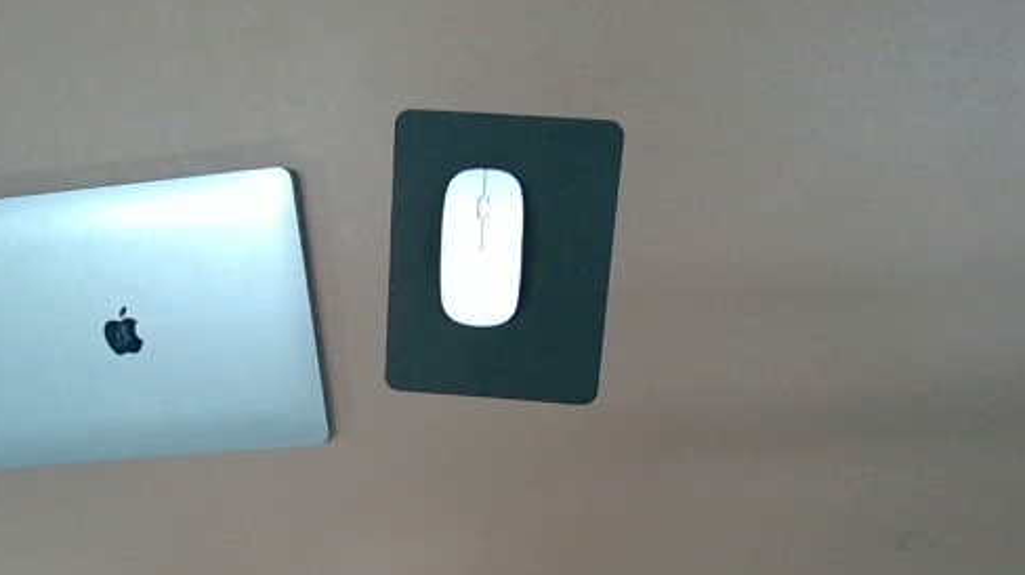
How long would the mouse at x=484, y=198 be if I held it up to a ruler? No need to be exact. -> 0.11 m
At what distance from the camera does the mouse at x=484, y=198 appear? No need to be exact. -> 0.58 m
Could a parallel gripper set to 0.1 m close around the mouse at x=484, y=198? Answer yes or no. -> yes
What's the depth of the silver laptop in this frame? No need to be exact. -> 0.63 m
